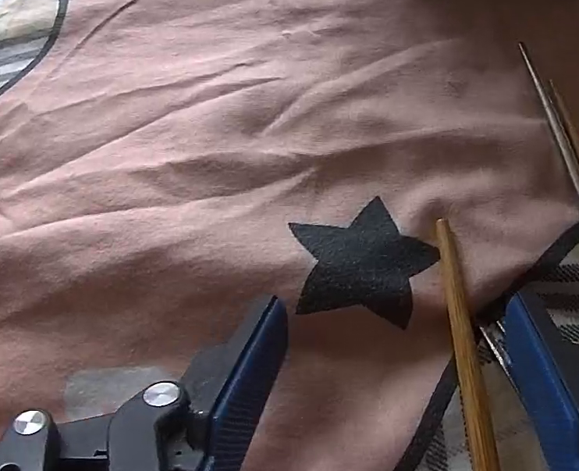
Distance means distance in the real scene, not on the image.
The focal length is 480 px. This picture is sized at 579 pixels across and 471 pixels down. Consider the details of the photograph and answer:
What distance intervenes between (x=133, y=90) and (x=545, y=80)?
0.17 meters

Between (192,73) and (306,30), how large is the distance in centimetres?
5.0

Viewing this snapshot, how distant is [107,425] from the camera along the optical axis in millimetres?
82

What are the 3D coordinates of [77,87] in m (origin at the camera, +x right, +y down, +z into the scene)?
(-0.090, -0.057, 0.180)

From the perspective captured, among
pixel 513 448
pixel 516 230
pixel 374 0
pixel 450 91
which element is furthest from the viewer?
pixel 374 0

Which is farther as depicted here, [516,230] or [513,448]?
[516,230]

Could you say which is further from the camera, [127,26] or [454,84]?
[127,26]

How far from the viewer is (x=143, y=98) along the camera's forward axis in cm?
17.4

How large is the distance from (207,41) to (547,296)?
0.525 ft

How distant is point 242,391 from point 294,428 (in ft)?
0.14

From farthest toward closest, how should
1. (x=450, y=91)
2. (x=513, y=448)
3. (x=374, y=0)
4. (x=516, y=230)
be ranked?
1. (x=374, y=0)
2. (x=450, y=91)
3. (x=516, y=230)
4. (x=513, y=448)

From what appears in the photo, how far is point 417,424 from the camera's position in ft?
0.40

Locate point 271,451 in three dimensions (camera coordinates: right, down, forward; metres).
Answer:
(-0.007, 0.059, 0.123)

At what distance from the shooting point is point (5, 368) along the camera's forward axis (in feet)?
0.45

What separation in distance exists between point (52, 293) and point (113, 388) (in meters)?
0.04

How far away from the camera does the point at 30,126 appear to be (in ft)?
0.57

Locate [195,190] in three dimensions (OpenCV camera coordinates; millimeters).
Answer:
(-30, -14, 153)

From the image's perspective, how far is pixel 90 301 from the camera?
14.2cm

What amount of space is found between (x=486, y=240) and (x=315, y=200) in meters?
0.05

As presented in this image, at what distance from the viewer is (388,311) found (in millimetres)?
134

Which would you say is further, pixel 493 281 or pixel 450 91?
pixel 450 91

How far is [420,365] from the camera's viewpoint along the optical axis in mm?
128

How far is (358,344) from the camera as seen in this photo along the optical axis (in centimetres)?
13.2
